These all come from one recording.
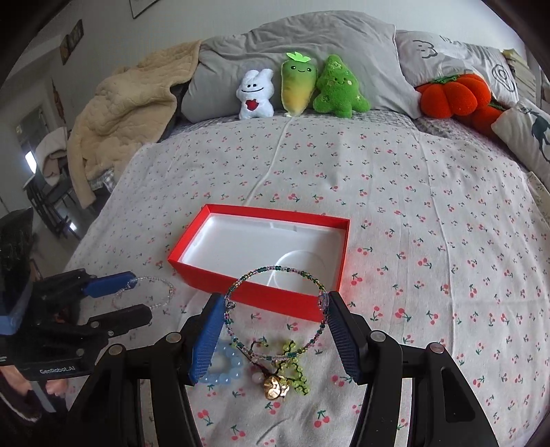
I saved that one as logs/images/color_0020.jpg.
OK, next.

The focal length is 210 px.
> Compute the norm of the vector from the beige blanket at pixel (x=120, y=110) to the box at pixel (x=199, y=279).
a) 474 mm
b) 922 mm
b)
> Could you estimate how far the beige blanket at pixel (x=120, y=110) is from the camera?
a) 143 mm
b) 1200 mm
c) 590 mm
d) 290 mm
c)
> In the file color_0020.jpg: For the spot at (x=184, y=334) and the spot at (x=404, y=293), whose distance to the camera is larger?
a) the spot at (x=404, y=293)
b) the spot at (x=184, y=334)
a)
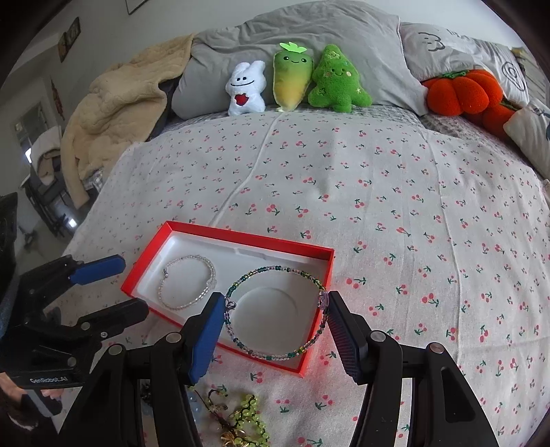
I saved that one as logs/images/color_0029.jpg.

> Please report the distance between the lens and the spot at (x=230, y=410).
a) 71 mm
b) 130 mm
b)
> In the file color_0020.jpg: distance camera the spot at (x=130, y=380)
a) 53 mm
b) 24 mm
a)
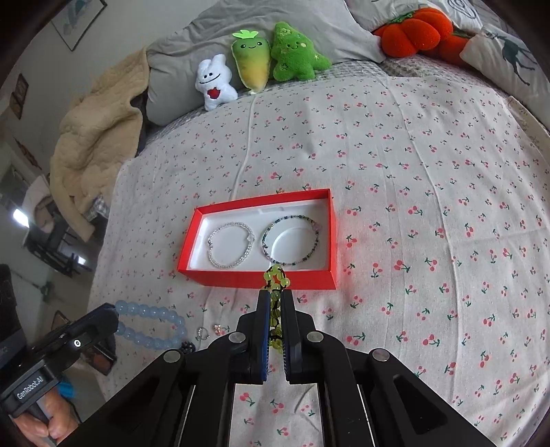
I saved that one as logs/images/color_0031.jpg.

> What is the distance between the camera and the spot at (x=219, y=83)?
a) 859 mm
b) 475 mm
b)
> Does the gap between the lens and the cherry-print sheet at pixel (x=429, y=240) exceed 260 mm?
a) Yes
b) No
b)
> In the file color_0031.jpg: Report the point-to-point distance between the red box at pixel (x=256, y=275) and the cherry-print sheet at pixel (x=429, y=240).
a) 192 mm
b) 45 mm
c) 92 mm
a)
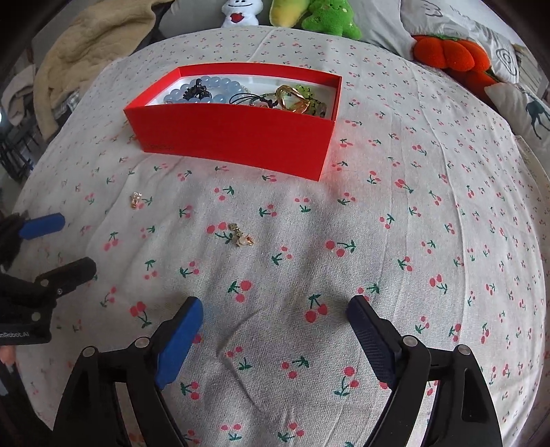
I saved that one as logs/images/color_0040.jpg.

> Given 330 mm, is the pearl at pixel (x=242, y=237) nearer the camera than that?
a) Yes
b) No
a)
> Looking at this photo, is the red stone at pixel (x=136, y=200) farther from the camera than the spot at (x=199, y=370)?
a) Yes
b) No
a)
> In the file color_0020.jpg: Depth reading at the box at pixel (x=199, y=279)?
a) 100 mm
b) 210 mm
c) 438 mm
b)
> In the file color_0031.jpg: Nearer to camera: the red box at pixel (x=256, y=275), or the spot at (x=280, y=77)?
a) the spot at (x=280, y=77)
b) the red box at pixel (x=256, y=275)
b)
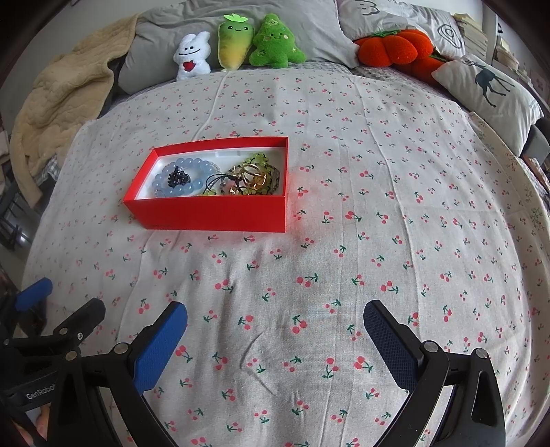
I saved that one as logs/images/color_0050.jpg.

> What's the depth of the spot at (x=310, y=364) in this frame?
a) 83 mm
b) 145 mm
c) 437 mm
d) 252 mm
b)
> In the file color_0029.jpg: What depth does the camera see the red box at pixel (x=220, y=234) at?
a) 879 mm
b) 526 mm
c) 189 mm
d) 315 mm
c)
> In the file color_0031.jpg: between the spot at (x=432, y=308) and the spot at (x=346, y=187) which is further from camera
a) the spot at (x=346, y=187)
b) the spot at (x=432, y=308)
a)
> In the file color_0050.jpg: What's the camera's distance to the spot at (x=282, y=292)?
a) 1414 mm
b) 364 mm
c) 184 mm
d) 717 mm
c)
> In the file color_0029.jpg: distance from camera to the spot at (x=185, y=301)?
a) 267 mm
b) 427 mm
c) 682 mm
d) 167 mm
d)
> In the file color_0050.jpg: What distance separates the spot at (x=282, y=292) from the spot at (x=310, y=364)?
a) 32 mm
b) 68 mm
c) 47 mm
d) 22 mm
b)
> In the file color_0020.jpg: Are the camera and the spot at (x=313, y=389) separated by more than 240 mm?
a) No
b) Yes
a)
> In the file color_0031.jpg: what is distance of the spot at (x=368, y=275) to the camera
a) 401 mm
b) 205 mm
b)
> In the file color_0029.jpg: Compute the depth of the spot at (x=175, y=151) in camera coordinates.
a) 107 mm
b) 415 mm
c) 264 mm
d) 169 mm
b)
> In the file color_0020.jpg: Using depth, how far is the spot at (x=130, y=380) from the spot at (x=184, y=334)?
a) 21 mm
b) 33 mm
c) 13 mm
b)
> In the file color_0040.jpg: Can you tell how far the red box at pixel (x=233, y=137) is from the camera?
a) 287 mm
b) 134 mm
b)
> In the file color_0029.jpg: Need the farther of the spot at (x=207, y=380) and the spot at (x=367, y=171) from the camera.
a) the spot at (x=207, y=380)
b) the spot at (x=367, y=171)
b)
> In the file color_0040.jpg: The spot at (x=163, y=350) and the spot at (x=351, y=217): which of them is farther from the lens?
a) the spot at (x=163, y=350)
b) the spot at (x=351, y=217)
b)
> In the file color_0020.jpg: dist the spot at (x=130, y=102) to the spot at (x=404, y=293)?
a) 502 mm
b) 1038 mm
b)
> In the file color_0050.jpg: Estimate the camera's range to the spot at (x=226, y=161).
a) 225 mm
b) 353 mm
a)
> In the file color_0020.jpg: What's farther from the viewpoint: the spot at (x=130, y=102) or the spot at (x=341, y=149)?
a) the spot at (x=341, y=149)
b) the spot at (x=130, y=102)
b)
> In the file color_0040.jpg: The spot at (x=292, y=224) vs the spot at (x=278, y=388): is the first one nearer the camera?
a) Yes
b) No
b)
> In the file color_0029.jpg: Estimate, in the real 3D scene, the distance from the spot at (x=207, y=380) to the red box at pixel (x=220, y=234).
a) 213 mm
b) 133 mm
b)
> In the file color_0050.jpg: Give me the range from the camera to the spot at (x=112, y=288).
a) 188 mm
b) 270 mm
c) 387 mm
a)
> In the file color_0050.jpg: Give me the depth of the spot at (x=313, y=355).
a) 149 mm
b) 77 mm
a)
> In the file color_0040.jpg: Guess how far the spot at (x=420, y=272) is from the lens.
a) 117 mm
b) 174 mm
a)
